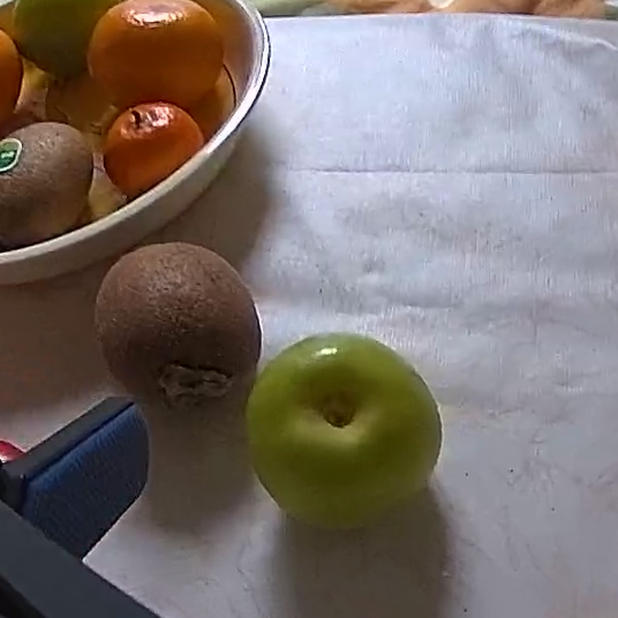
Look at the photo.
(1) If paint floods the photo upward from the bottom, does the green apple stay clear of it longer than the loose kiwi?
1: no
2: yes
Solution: 1
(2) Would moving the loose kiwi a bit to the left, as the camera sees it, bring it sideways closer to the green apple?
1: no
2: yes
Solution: 1
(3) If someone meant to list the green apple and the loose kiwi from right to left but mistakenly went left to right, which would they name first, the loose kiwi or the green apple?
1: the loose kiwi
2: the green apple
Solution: 1
